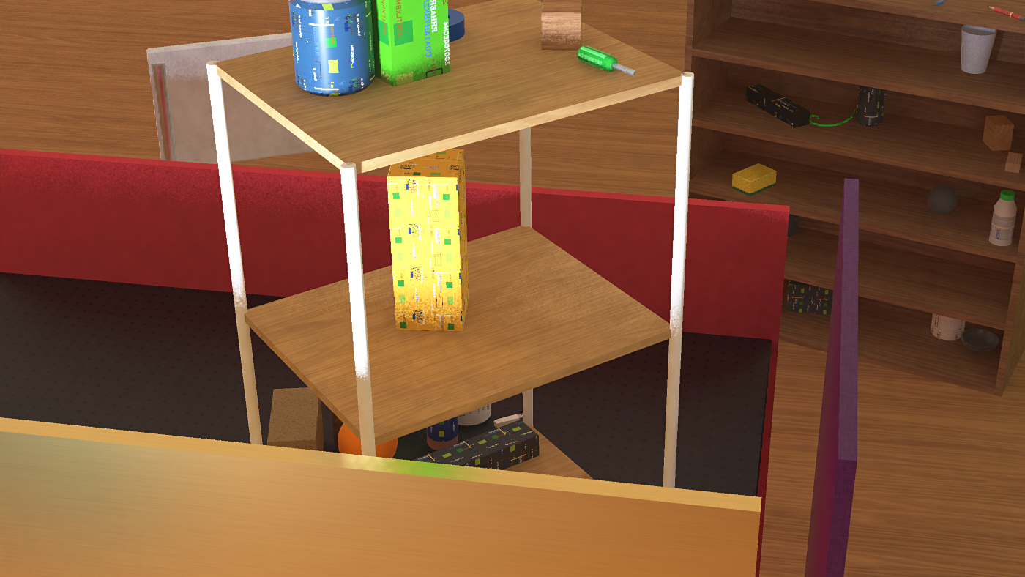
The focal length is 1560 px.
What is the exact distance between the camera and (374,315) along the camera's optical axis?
184.2cm

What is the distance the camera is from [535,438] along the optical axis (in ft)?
6.919

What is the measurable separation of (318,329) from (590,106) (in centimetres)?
44.2

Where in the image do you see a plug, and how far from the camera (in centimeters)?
[507, 420], 220.5 centimeters

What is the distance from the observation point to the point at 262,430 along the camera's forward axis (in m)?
2.208

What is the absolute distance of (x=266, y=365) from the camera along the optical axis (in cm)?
236.0

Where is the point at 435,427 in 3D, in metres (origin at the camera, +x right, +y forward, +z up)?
(-0.105, 2.143, -0.191)

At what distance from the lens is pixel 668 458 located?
6.206ft

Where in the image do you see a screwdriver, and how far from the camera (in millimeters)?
[602,60], 1658 millimeters

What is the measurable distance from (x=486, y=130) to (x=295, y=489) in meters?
0.410

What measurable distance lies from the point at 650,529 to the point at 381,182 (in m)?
1.195

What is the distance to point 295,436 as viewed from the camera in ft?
6.706

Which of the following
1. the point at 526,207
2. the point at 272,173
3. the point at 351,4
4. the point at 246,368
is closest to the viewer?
the point at 351,4

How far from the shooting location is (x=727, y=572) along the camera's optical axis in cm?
131.4

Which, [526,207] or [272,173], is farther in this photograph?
[272,173]

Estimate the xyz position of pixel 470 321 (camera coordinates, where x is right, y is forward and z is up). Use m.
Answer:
(-0.049, 1.828, -0.039)

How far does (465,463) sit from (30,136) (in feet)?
11.033

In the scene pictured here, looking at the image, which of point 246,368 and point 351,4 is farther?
point 246,368

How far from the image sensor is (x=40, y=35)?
228.20 inches
